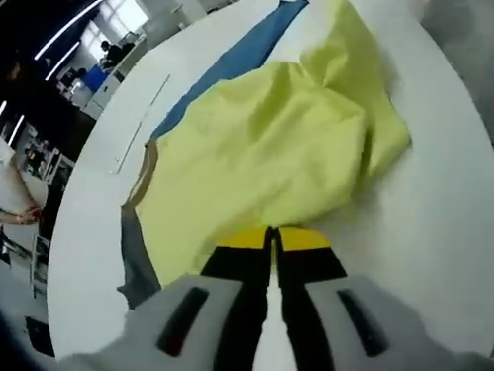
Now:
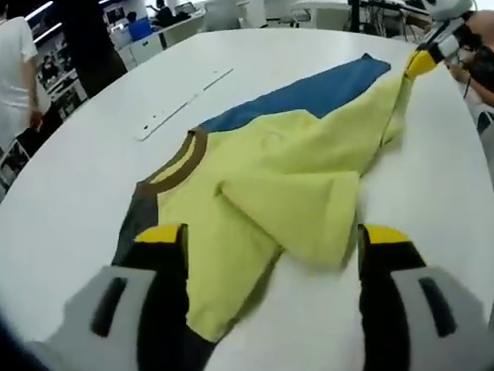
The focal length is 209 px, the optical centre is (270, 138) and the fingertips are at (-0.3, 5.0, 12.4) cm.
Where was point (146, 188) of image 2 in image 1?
[126, 208]
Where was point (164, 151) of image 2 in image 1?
[134, 171]
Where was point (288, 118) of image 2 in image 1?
[211, 94]
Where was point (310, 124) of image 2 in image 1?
[229, 90]
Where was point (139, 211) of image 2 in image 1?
[127, 228]
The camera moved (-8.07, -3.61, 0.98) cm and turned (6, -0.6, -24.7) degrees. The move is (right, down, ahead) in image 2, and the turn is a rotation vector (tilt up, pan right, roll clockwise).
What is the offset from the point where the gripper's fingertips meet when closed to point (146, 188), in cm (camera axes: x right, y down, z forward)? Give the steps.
Same point in image 1: (126, 208)
Lens distortion: too large to triangulate
Depth ≈ 23.2 cm
Right of the camera ≈ -16.2 cm
Down from the camera ≈ 6.5 cm
Offset = (right, down, depth) − fingertips = (-16.2, 6.5, 23.2) − (-0.3, 5.0, 12.4) = (-15.9, 1.5, 10.8) cm
Between the fingers? no
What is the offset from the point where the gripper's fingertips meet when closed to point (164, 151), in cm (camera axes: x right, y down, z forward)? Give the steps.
Same point in image 1: (134, 171)
Lens distortion: too large to triangulate
Depth ≈ 30.1 cm
Right of the camera ≈ -16.7 cm
Down from the camera ≈ 2.0 cm
Offset = (right, down, depth) − fingertips = (-16.7, 2.0, 30.1) − (-0.3, 5.0, 12.4) = (-16.4, -3.0, 17.7) cm
Between the fingers? no
